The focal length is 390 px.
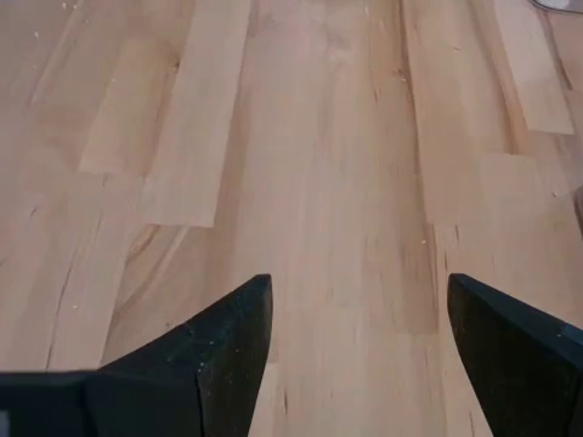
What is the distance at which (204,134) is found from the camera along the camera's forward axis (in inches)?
11.03

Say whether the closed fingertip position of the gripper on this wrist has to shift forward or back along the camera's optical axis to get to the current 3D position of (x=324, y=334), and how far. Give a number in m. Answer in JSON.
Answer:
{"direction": "forward", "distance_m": 0.113}

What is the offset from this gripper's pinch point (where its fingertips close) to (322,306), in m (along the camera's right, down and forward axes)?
(-0.002, 0.032, 0.120)

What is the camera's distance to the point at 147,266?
0.236m

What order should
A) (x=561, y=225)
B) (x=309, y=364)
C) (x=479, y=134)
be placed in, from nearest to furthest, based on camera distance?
(x=309, y=364) → (x=561, y=225) → (x=479, y=134)

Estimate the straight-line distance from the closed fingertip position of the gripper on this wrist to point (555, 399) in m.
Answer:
0.054

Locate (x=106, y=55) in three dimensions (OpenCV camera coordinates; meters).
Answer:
(-0.139, -0.123, 0.309)

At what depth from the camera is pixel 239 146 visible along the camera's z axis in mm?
277

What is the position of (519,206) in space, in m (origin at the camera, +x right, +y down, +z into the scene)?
(0.162, -0.008, 0.265)

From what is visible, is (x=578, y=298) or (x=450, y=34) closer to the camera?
(x=578, y=298)

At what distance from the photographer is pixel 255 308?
0.281 ft

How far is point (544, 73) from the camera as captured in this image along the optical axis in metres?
0.327

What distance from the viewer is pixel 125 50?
0.312m

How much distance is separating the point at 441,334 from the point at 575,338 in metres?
0.170

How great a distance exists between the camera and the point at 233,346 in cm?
7.4

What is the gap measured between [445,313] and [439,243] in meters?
0.046

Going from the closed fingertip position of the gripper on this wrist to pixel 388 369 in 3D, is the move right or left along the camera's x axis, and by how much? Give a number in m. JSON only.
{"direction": "right", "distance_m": 0.033}

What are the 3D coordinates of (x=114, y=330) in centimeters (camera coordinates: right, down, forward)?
(-9.4, 6.0, 21.8)

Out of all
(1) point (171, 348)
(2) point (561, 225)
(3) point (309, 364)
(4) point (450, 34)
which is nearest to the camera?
(1) point (171, 348)

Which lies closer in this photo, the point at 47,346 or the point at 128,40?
the point at 47,346

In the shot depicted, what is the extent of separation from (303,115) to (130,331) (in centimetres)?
18.2

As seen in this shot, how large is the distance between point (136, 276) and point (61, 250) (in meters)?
0.047

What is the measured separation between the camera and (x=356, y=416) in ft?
0.664

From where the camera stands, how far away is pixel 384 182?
269 mm

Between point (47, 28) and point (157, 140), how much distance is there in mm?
141

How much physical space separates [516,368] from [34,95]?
330 mm

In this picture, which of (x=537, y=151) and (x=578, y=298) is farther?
(x=537, y=151)
